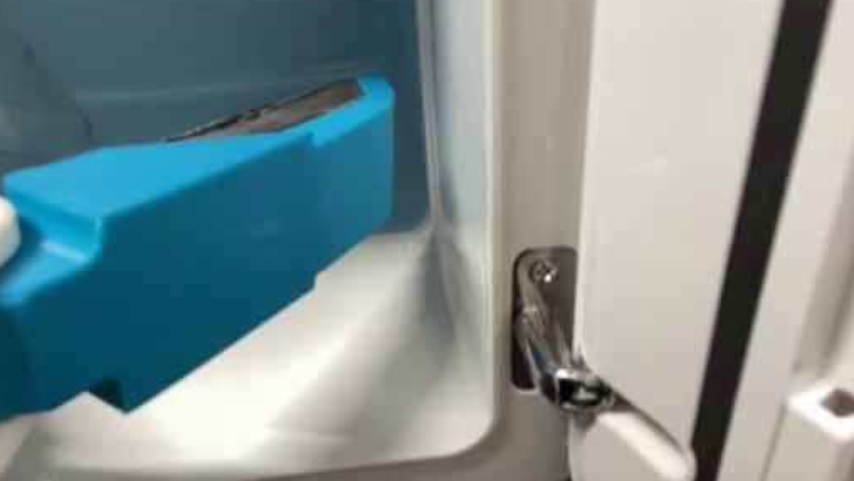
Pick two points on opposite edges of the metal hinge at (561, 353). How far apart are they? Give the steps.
Physical size ≈ 2.9 cm
Edge pixels: (533, 249), (577, 413)
Size in pixels = √((577 - 533)² + (413 - 249)²) = 170 px
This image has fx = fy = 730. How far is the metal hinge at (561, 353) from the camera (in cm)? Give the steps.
Distance from the camera = focal length × physical size / size in pixels = 730 × 2.9 / 170 = 12.5 cm
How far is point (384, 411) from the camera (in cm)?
16.5
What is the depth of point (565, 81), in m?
0.11
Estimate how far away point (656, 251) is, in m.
0.10
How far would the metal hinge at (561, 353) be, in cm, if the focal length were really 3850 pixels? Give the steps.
Distance from the camera = focal length × physical size / size in pixels = 3850 × 2.9 / 170 = 65.7 cm
